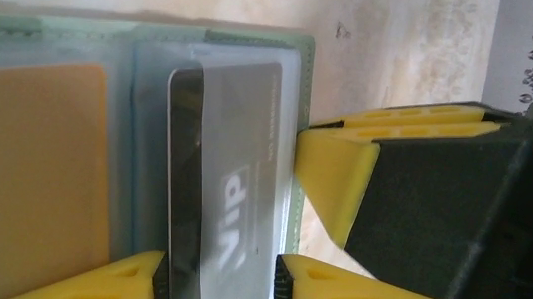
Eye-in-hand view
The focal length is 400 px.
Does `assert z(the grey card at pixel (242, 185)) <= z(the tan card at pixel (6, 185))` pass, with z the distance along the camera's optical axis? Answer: No.
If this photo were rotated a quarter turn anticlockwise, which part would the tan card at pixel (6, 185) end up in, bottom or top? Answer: Bottom.
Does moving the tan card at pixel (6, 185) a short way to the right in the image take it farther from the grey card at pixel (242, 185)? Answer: No.
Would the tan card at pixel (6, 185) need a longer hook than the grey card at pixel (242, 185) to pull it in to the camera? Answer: No.
